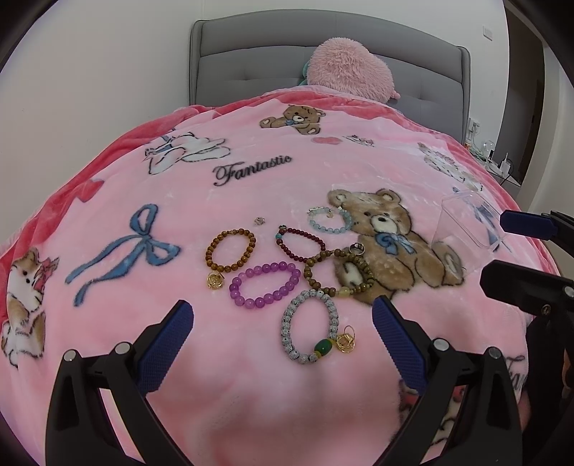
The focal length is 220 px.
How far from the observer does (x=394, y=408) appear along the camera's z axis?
125 millimetres

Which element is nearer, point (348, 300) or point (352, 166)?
point (348, 300)

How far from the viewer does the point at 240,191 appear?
0.346 meters

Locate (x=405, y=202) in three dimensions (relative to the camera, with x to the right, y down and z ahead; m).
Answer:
(0.212, -0.067, 0.339)

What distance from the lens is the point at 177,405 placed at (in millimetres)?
124

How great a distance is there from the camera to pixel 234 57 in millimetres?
834

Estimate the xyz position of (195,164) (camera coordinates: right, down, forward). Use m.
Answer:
(-0.176, -0.152, 0.394)

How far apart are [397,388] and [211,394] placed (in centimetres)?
15.4

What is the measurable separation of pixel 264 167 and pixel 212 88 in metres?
0.924

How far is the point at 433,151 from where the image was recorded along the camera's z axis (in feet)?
1.917

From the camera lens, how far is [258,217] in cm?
30.0

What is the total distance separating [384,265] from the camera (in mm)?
240

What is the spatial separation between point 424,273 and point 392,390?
14.9 centimetres

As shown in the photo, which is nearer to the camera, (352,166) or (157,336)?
(157,336)

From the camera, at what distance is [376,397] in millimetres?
134

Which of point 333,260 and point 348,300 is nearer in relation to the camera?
point 348,300

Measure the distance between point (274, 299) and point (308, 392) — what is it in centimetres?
9.6
